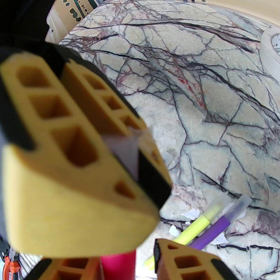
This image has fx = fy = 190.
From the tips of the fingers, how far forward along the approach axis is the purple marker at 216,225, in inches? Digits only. 2.1
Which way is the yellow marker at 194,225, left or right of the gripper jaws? right
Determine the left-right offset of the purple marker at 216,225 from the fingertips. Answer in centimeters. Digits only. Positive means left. -9.2
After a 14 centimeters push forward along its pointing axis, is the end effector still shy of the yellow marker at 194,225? no
